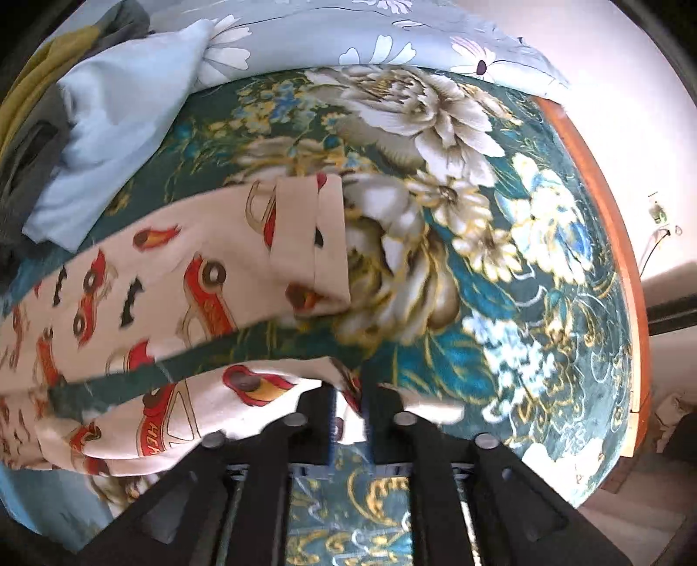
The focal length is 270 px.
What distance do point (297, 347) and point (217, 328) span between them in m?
0.07

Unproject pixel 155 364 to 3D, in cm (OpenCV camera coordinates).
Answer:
(-16.6, 5.9, 18.3)

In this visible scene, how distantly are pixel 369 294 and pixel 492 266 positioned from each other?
0.440 ft

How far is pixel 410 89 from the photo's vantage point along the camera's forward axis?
0.949 ft

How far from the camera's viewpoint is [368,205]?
0.782ft

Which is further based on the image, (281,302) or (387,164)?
(387,164)

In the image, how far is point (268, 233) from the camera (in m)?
0.22

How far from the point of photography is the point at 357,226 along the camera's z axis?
0.23 m

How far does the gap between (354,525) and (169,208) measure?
34.3cm

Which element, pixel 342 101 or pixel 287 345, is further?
pixel 342 101

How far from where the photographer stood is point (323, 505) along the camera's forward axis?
172 millimetres

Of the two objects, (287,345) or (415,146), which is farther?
(415,146)

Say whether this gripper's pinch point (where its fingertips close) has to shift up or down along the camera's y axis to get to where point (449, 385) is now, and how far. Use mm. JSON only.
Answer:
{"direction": "down", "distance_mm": 40}

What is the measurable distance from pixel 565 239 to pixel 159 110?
0.52 m

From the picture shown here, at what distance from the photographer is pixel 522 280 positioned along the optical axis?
242 mm

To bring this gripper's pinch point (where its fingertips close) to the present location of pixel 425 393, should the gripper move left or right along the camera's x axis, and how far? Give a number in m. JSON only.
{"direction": "right", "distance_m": 0.063}

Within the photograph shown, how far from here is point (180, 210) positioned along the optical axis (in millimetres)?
213

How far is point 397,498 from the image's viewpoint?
0.18 m

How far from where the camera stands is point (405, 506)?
7.00 inches

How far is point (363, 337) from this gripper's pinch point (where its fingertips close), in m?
0.08

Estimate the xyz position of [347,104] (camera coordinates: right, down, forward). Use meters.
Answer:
(0.000, -0.236, 0.267)

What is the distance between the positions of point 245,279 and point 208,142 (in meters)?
0.18

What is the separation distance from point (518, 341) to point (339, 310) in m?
0.18

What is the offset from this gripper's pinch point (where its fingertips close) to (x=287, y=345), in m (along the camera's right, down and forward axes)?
(-0.048, 0.002, 0.073)

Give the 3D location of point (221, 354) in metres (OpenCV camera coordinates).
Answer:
(-0.101, 0.046, 0.194)
